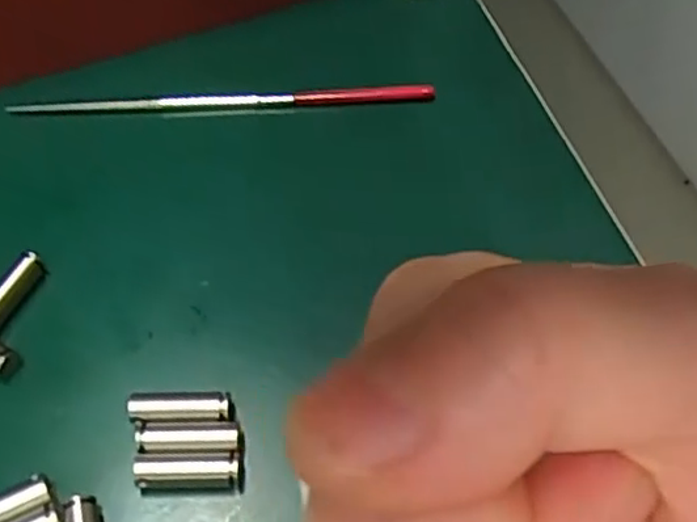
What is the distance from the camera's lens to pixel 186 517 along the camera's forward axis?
187 millimetres

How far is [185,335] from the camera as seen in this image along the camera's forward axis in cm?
21.3

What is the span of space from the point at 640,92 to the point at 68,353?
121.3 cm

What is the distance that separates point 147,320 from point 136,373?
0.01m

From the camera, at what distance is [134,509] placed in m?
0.19

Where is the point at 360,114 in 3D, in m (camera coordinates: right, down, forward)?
(0.004, -0.048, 0.262)

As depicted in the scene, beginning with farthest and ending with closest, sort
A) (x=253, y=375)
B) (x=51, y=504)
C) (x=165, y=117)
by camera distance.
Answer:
1. (x=165, y=117)
2. (x=253, y=375)
3. (x=51, y=504)

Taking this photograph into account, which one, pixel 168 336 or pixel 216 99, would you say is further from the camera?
pixel 216 99

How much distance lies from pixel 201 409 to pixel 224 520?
2.7cm

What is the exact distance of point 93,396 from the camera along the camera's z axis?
0.20m

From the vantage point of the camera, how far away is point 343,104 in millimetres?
262

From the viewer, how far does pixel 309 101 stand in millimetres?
262

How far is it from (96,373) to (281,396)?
5.0cm

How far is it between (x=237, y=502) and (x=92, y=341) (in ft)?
0.20

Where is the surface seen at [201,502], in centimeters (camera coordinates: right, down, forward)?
(-3.5, 5.8, 18.9)

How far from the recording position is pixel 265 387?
0.661ft

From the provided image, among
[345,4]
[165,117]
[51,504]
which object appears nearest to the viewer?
[51,504]

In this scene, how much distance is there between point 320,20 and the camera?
293mm

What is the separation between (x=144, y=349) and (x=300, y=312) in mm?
43

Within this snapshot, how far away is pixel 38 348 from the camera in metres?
0.21

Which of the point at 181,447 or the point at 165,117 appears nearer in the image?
the point at 181,447

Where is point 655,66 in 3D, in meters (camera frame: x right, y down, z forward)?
(0.442, -0.280, 1.138)

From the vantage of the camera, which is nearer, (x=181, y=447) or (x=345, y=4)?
(x=181, y=447)
